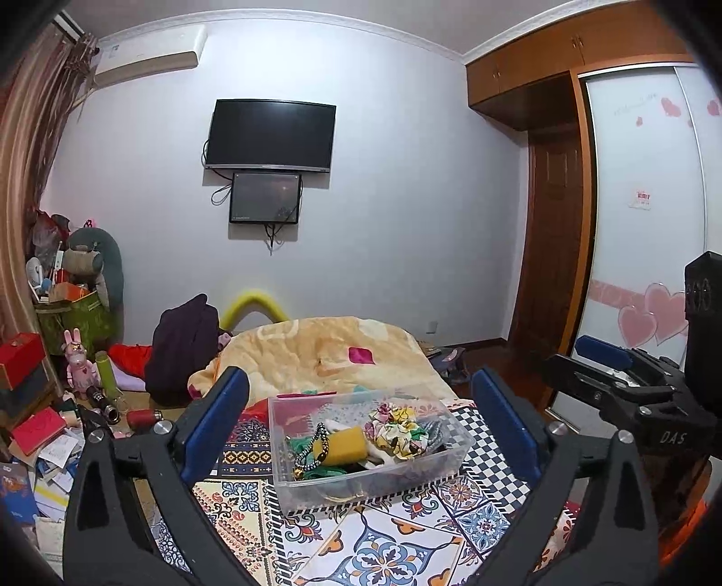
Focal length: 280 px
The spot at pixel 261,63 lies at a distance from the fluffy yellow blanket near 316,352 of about 1.72 m.
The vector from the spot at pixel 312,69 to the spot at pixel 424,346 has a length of 1.96 m.
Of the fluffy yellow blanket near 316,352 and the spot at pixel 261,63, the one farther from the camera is the spot at pixel 261,63.
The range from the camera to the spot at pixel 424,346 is 1.75 m.
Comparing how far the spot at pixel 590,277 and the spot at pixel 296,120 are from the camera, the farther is the spot at pixel 296,120.
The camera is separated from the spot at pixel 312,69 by 1.32 m.
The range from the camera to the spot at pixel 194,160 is 1.26 m.
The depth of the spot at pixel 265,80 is 1.26 m.
